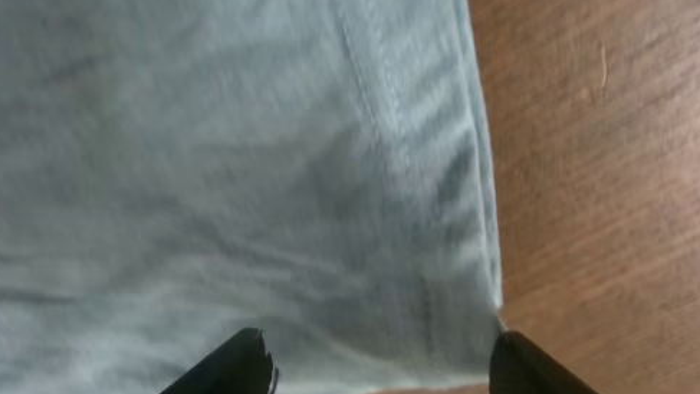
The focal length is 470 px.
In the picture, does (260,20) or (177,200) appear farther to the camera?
(177,200)

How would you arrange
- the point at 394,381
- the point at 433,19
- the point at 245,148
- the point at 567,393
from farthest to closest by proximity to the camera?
the point at 394,381 → the point at 245,148 → the point at 433,19 → the point at 567,393

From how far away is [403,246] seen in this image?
11.6cm

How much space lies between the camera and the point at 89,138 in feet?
0.384

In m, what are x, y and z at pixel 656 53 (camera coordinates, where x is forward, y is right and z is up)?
(0.086, 0.059, 0.028)

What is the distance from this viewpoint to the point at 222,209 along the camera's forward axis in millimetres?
121

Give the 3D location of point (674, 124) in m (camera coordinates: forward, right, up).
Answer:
(0.090, 0.067, 0.015)

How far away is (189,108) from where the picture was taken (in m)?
0.109

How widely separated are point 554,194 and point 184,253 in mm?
96

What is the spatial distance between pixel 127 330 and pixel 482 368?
0.354 feet

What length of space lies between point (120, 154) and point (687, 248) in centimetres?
13.6

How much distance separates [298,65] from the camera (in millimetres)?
100

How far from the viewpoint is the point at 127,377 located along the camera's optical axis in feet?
0.522

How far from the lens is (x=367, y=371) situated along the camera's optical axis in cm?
13.9

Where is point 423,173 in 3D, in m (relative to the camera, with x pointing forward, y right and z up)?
(0.106, 0.017, 0.005)

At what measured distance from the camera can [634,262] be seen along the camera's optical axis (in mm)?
106

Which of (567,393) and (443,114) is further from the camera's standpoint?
(443,114)

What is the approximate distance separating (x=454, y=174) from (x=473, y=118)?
14 millimetres

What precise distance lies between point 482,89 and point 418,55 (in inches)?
0.59

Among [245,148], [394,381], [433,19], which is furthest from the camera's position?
[394,381]

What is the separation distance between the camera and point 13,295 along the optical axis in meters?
0.148

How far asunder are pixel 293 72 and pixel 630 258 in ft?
0.289
